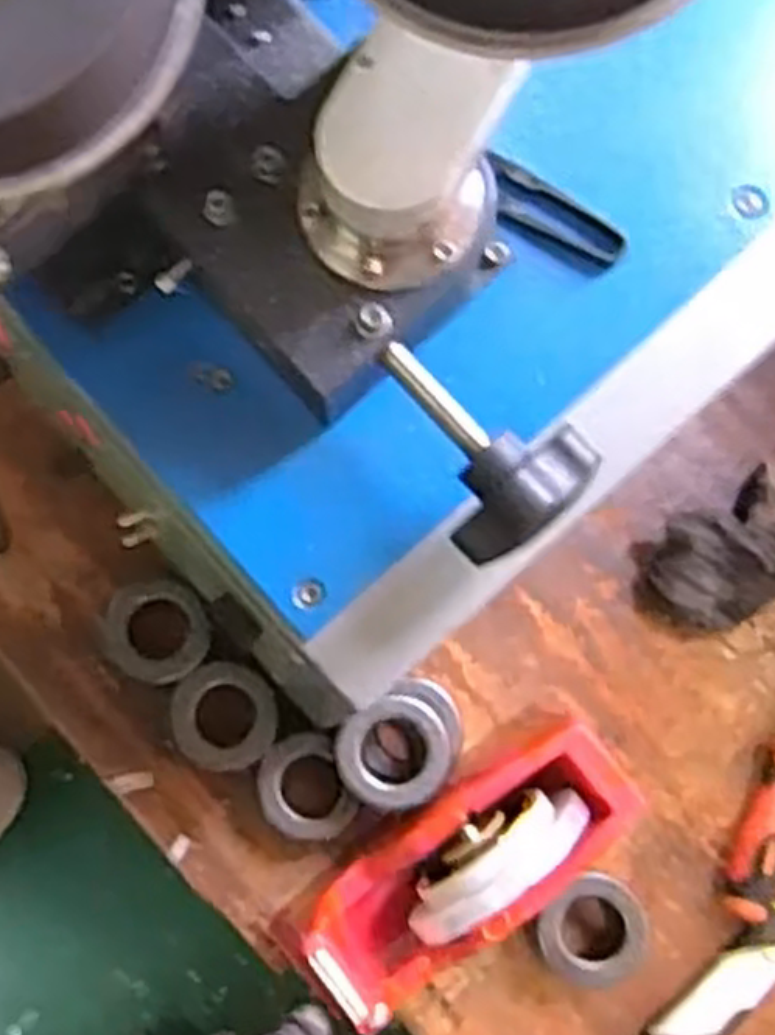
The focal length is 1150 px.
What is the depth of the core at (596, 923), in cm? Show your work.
Edge pixels: (552, 972), (632, 894)
Actual size ~ 6.3 cm
Size in the image = sqrt((632 - 552)**2 + (972 - 894)**2) = 112 px
Distance from the camera = focal length * actual size / size in the image = 1150 * 6.3 / 112 = 64.7 cm
